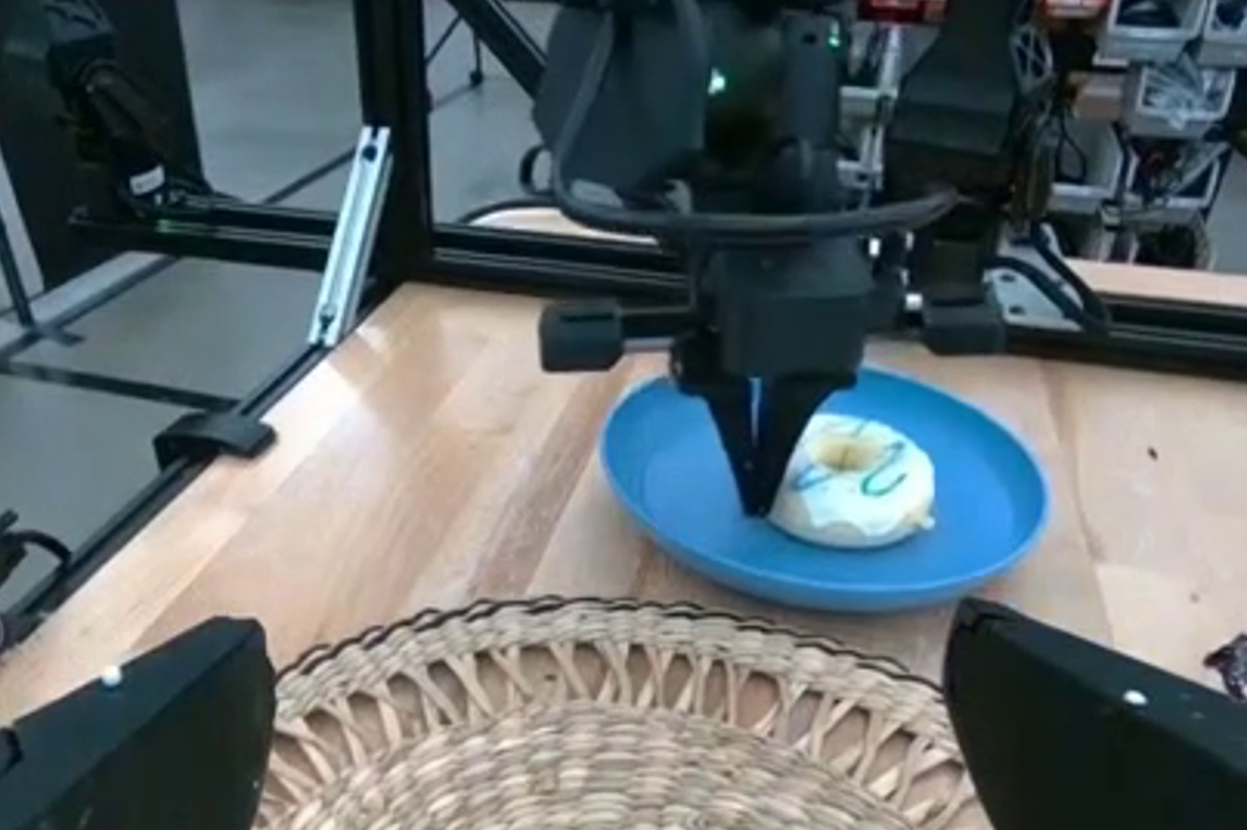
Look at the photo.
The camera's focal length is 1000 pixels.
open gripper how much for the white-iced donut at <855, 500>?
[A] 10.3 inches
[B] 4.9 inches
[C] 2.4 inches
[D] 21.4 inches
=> C
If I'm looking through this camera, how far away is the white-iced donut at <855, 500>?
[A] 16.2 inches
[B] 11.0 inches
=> A
